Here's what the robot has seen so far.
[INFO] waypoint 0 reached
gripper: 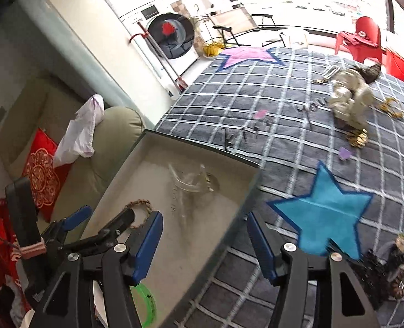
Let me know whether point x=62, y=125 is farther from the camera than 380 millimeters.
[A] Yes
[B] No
[A] Yes
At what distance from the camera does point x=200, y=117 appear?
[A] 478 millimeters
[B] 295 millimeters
[B] 295 millimeters
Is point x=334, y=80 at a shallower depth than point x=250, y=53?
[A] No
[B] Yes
[B] Yes
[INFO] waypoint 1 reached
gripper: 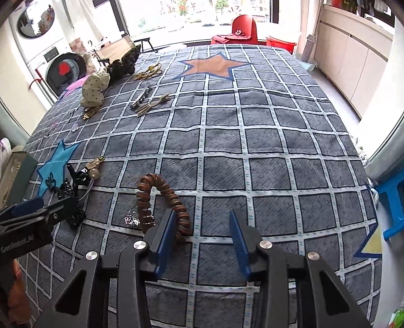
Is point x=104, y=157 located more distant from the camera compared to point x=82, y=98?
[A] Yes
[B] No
[B] No
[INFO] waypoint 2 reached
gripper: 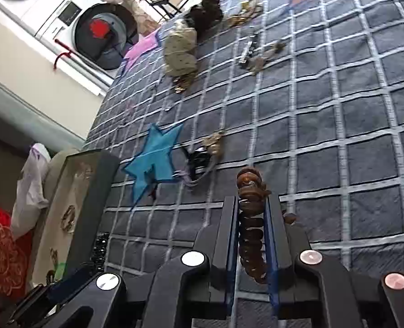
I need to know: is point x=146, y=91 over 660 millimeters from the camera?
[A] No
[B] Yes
[A] No
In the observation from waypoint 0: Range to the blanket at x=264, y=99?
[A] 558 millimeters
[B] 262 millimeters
[B] 262 millimeters
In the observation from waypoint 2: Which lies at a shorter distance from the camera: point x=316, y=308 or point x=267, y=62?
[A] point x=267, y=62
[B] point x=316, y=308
[B] point x=316, y=308
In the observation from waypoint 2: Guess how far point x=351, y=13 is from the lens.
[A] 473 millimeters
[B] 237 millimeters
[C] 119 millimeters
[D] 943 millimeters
[B] 237 millimeters
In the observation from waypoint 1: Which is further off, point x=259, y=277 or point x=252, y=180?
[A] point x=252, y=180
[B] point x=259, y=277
[A] point x=252, y=180
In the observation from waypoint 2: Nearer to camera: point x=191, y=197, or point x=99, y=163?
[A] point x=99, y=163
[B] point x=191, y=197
[B] point x=191, y=197
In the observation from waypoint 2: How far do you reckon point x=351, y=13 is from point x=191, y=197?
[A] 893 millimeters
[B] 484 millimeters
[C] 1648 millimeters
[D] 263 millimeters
[D] 263 millimeters
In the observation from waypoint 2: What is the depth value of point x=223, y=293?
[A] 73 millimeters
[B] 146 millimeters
[A] 73 millimeters
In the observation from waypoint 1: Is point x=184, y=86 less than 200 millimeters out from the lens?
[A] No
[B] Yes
[A] No
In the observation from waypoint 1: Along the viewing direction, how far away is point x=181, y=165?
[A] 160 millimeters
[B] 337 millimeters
[A] 160 millimeters
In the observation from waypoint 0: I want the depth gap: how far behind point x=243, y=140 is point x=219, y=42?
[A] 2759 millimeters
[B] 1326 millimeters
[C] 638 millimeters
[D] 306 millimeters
[B] 1326 millimeters
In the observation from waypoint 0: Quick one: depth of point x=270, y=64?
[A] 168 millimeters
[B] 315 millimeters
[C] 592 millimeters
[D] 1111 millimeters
[B] 315 millimeters
